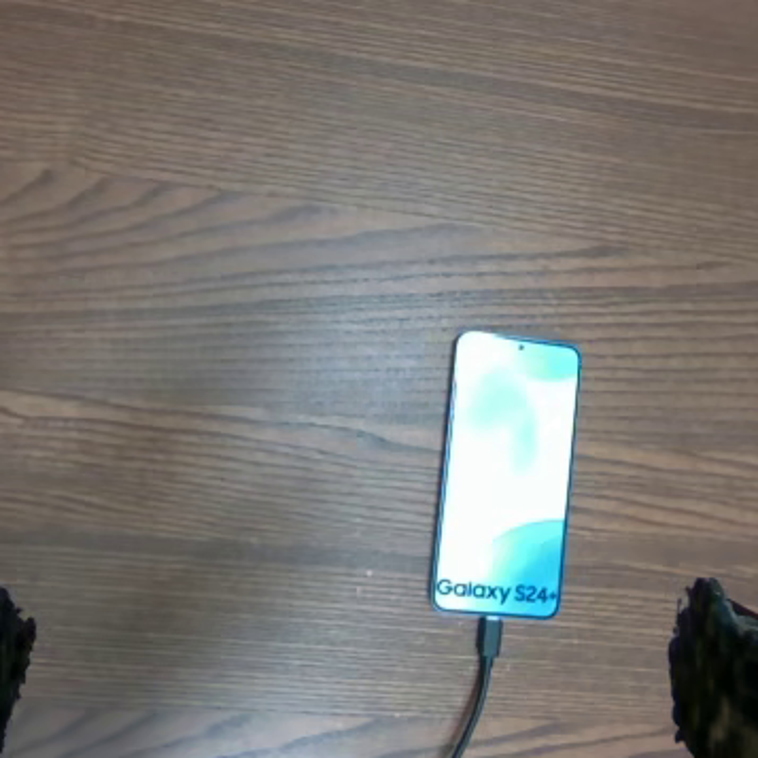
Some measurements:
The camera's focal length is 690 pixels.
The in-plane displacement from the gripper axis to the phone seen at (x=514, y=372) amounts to 91mm to the right and 98mm down.
